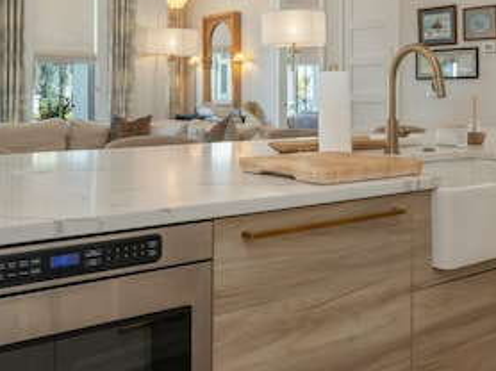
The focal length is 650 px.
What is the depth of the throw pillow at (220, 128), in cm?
521.1
